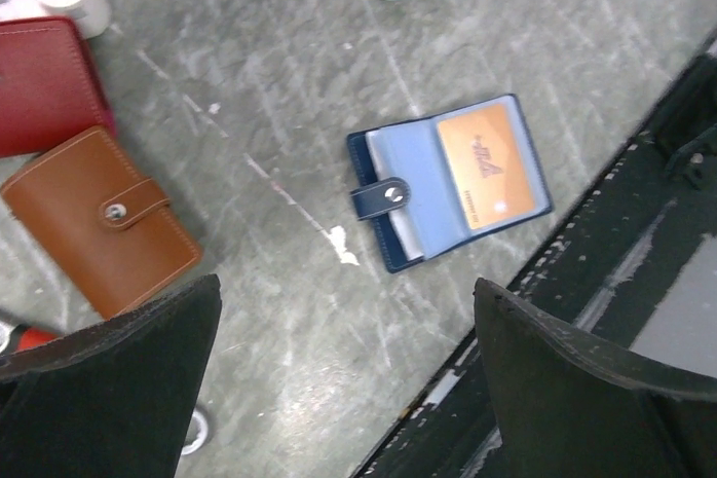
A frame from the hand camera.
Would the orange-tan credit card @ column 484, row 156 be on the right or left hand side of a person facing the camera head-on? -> Left.
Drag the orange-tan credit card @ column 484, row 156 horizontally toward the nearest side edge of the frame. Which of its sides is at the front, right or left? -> Right.
